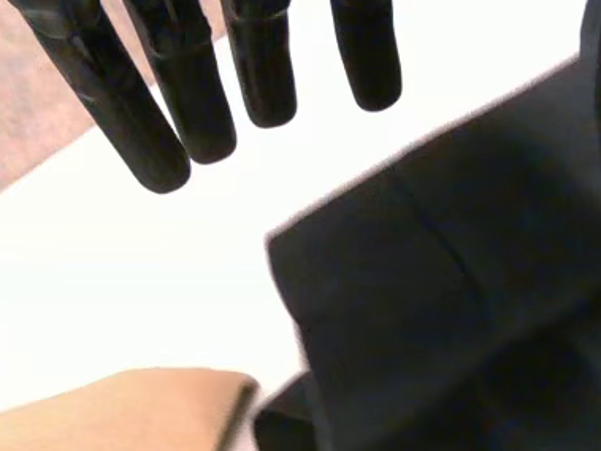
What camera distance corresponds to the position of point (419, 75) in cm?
51.4

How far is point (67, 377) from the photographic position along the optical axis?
1.239 ft

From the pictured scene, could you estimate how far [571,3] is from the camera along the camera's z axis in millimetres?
521

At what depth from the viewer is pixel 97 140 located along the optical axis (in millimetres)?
629
